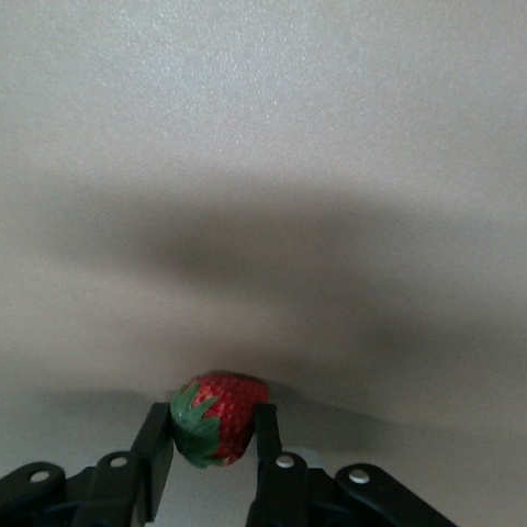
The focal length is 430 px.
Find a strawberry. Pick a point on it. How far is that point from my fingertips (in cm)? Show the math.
Where the fingertips would meet: pixel (211, 429), depth ≈ 16.4 cm
Strawberry: pixel (211, 406), depth ≈ 14.7 cm
Forward = object depth - fingertip depth = 14.7 - 16.4 = -1.7 cm
Right of the fingertips ≈ 0.1 cm
Down from the fingertips ≈ -1.4 cm
Straight-line distance = sqrt(forward^2 + right^2 + down^2) = sqrt((-1.7)^2 + 0.1^2 + (-1.4)^2) = 2.2 cm
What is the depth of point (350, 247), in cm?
14.8
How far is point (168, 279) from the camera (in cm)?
15.3
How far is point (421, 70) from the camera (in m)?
0.131
